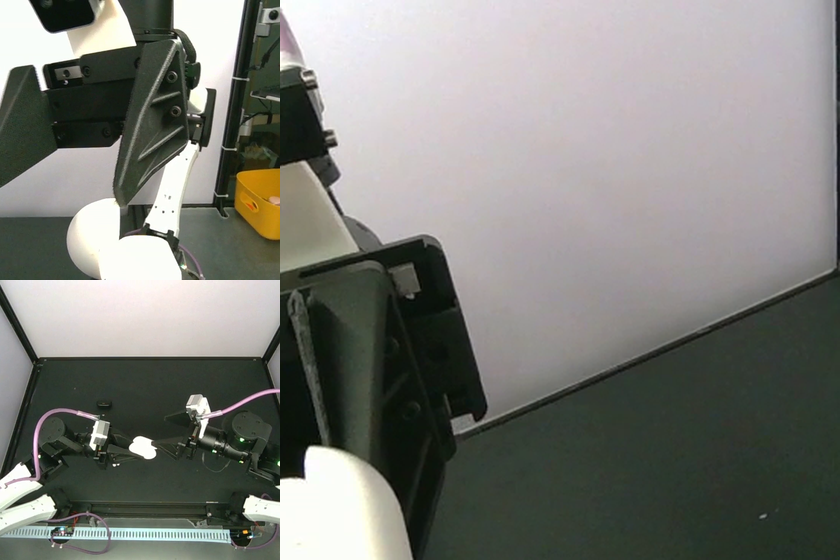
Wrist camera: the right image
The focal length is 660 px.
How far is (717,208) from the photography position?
0.881 metres

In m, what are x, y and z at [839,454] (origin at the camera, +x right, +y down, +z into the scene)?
(0.274, 0.171, 0.637)

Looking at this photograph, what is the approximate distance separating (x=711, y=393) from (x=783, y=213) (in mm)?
316

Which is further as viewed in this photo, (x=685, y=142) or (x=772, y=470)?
(x=685, y=142)

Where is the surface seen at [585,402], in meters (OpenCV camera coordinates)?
(0.030, 0.146, 0.786)

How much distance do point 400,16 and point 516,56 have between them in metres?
0.125

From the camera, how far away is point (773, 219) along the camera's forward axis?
0.925 m

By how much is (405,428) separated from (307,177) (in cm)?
7.7

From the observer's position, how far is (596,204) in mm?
810

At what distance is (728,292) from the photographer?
37.29 inches

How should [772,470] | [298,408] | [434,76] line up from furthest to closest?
[434,76], [772,470], [298,408]

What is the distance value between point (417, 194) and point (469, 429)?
28.3 centimetres

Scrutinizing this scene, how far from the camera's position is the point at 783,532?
573 mm

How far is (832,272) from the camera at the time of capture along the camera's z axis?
936mm

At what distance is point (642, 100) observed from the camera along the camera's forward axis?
0.779 m

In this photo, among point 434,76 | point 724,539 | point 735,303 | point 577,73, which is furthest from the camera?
point 735,303

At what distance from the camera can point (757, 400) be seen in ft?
2.385

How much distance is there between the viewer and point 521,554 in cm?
61.3

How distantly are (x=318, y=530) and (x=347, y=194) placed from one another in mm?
613

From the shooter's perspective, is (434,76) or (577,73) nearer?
(434,76)

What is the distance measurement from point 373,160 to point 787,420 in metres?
0.513

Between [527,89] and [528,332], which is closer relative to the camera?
[527,89]

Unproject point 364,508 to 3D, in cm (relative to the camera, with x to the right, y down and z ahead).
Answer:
(-3.7, 4.4, 12.5)
